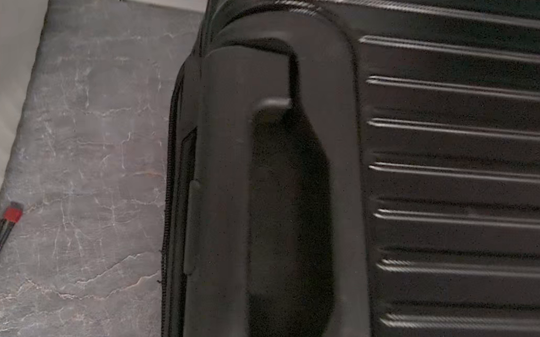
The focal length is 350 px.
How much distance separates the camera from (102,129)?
338 millimetres

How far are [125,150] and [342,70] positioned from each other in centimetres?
25.4

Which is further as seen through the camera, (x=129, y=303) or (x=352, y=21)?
(x=129, y=303)

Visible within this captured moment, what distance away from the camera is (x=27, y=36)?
0.30 meters

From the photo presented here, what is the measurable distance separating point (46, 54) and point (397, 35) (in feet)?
1.13

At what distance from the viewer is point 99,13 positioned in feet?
1.22

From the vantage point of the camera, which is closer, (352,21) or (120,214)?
(352,21)

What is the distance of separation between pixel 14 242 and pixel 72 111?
0.430 feet

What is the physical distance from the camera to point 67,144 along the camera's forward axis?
32.5 cm

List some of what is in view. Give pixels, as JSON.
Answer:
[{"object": "recessed handle", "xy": [286, 239]}]

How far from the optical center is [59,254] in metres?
0.30

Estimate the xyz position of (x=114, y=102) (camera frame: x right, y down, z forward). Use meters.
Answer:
(-0.165, -0.065, 0.349)

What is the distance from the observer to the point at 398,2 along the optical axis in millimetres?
189

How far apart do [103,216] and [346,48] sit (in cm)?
26.3

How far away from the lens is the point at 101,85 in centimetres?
35.0

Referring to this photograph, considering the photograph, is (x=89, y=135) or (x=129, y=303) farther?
(x=89, y=135)

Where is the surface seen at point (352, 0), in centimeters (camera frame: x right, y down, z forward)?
(4.0, -7.9, 18.2)

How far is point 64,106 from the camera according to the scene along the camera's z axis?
1.095ft
